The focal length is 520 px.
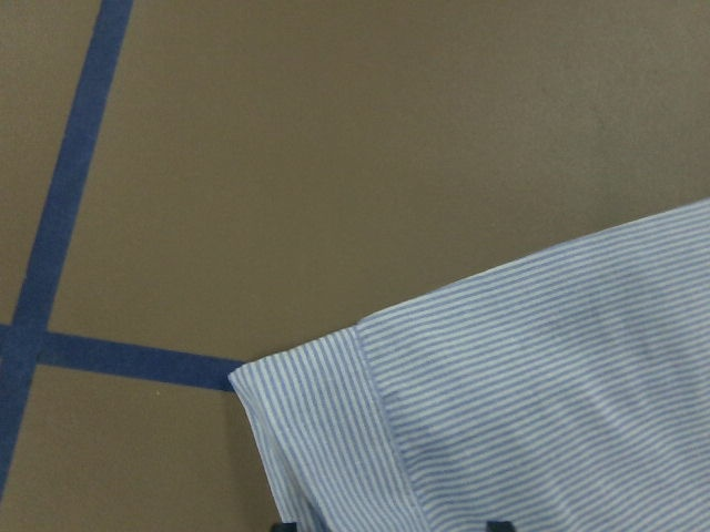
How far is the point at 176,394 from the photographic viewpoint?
15.8 cm

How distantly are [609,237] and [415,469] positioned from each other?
112mm

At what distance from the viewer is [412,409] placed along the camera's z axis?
0.543 ft

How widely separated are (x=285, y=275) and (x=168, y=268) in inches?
1.46

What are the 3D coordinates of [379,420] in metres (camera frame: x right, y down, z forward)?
(0.008, 0.048, 0.163)

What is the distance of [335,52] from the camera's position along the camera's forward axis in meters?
0.19

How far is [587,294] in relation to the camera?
0.19 meters

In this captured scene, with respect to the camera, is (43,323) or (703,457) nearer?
(43,323)

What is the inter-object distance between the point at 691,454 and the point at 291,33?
0.686ft

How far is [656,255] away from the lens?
196mm

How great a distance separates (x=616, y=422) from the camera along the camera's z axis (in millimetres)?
180

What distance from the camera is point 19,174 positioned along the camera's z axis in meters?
0.16

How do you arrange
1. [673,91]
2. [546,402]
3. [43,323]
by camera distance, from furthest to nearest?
[673,91] → [546,402] → [43,323]

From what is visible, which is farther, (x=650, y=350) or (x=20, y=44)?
(x=650, y=350)

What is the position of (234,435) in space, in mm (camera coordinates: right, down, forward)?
(-37, 51, 160)

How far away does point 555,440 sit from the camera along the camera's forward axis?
6.85 inches

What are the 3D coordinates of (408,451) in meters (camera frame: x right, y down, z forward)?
(0.017, 0.058, 0.163)

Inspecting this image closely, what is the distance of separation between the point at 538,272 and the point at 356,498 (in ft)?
0.33

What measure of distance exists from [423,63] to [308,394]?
127mm

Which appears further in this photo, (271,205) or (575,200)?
(575,200)

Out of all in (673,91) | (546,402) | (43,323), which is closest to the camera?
(43,323)

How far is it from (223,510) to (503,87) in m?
0.18

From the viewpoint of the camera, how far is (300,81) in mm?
183
